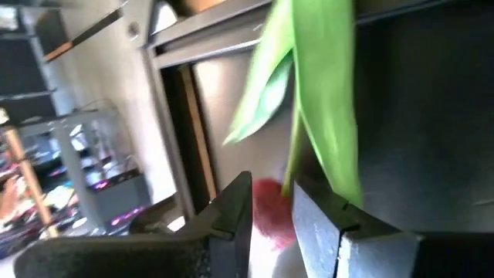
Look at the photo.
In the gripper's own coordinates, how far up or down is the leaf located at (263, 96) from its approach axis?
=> 0.034 m up.
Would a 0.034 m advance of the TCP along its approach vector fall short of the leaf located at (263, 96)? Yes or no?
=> No.
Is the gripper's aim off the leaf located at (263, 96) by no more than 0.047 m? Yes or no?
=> Yes.
